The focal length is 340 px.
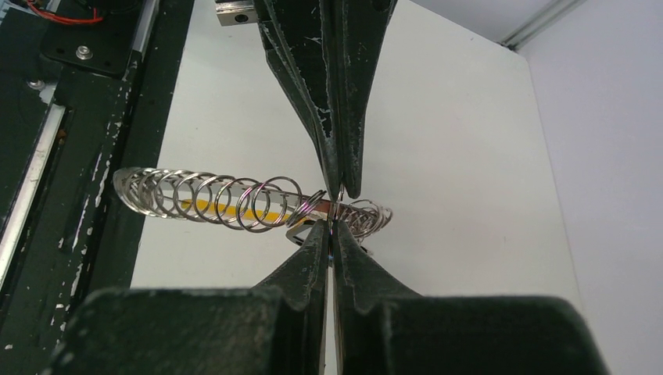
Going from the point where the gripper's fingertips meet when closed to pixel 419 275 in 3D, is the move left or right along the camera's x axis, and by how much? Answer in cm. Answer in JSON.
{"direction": "right", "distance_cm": 11.8}

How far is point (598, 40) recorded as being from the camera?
0.65m

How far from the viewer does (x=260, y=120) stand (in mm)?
422

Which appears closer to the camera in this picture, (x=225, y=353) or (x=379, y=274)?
(x=225, y=353)

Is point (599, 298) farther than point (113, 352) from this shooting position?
Yes

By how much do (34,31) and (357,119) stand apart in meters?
0.39

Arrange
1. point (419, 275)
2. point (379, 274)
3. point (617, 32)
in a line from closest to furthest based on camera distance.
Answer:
point (379, 274) → point (419, 275) → point (617, 32)

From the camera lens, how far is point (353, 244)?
0.363 ft

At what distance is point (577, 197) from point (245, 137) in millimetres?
621

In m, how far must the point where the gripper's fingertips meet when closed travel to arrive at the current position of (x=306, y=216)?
0.01

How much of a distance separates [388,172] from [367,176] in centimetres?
3.7

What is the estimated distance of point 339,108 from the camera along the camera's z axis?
12.5 cm

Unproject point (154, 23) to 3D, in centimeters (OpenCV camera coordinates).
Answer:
(-21.8, -19.8, 40.2)

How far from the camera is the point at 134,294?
3.4 centimetres

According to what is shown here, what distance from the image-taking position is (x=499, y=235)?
554 mm

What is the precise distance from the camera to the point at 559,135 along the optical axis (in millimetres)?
686

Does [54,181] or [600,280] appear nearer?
[54,181]

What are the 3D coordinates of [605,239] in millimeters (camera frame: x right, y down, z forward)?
(474, 90, 581)

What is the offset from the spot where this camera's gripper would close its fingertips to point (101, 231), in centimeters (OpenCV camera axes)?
(-21.9, 2.4, 16.6)

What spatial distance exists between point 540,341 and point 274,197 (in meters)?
0.13

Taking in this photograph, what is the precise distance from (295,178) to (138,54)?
0.740ft

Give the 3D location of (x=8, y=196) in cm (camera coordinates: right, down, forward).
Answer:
(-27.9, 0.7, 28.5)

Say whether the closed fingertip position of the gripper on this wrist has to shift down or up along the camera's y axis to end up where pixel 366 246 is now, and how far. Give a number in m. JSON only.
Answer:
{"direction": "down", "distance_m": 0.059}

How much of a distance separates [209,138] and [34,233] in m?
0.18

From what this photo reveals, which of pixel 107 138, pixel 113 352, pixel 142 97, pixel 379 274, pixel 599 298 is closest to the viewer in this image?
pixel 113 352

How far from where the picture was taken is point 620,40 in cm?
61.2

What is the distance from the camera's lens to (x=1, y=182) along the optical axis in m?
0.29
